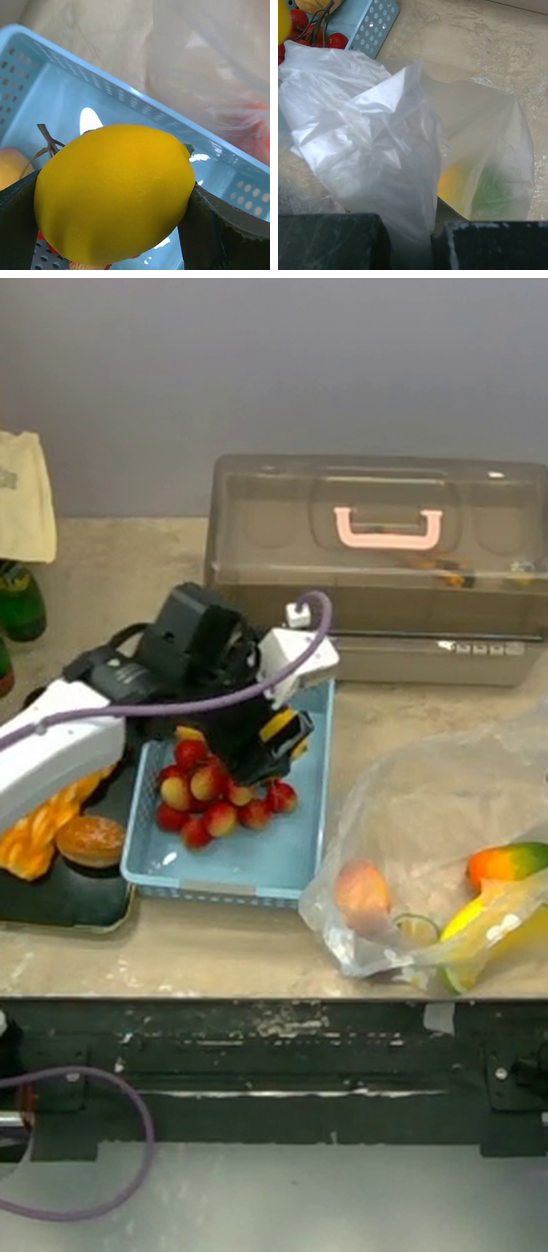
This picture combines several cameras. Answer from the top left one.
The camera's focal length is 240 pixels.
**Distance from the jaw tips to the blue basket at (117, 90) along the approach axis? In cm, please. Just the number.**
10.5

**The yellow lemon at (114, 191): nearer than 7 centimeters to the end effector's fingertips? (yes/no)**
Yes.

